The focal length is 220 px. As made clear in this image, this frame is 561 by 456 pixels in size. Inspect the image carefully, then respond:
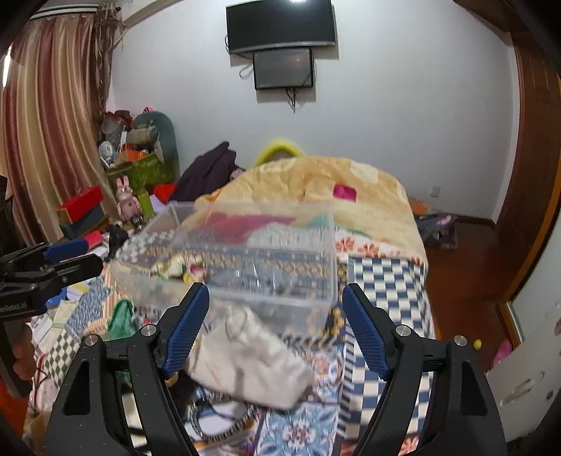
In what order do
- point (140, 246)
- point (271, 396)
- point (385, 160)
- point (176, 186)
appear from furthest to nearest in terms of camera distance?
point (385, 160)
point (176, 186)
point (140, 246)
point (271, 396)

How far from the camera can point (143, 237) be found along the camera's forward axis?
265 mm

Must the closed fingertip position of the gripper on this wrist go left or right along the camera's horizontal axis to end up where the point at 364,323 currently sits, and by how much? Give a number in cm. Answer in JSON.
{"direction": "right", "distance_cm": 3.8}

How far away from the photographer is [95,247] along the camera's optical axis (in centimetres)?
71.9

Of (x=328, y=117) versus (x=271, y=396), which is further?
(x=328, y=117)

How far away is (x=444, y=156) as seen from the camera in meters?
1.24

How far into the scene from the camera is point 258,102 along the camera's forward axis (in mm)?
1363

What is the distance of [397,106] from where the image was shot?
1151 millimetres

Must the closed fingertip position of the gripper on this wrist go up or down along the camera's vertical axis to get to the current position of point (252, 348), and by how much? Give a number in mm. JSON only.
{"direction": "down", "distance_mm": 56}

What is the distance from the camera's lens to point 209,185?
870 mm

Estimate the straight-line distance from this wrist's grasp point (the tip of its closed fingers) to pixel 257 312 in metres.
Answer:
0.07

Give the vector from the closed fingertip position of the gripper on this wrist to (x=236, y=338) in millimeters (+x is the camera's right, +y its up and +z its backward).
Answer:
(-32, -52, -35)

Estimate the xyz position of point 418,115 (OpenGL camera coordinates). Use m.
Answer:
(1.034, 0.845, -1.134)

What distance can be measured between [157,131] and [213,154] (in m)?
0.92

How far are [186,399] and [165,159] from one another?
5.793ft

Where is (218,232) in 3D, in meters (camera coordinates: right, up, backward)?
(-0.089, 0.001, -0.343)

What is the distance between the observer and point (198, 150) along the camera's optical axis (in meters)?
1.65

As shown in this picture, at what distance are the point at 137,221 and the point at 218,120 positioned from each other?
101.4cm

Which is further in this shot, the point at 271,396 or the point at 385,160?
the point at 385,160

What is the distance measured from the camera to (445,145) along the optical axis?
1183 mm

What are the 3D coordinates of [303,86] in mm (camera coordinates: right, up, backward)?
(191, 958, -1176)

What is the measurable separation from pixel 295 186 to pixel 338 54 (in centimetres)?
111.8

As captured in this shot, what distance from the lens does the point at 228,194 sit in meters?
0.80

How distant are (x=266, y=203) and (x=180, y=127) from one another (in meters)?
1.71

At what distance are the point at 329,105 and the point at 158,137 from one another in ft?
4.43

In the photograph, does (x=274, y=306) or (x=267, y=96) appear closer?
(x=274, y=306)

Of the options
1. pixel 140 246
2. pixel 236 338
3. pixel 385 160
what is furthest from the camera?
pixel 385 160
